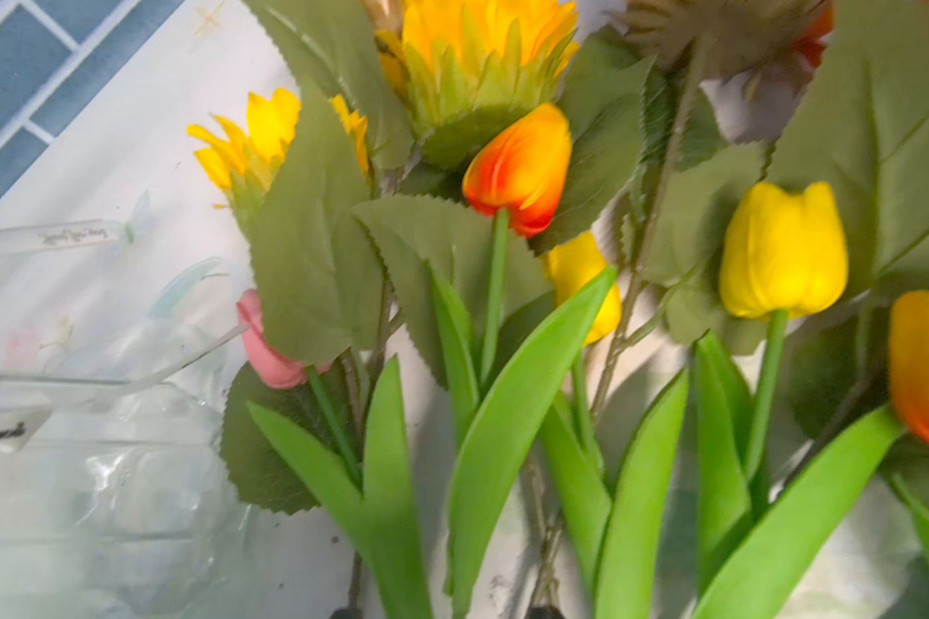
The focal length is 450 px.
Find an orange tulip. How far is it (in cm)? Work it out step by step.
Location: (517, 171)
Edge pixels: (502, 207), (558, 109)
Size in pixels = √((558 − 502)² + (207 − 109)²) = 113 px
True size ≈ 3.6 cm
Distance from the camera = focal length × true size / size in pixels = 450 × 3.6 / 113 = 14.3 cm
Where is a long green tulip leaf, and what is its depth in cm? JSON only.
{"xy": [761, 573], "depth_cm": 13.2}
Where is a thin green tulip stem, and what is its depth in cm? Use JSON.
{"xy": [752, 465], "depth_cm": 14.3}
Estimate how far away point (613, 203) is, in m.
0.186
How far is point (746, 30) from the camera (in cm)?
14.1
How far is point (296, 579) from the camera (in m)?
0.186
